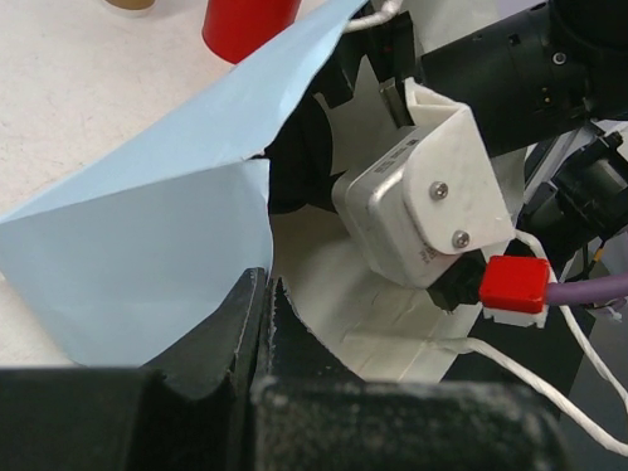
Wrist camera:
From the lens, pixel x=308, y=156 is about 318 mm away.
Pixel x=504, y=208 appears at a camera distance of 168 mm.
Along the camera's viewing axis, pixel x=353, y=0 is 171 mm out.
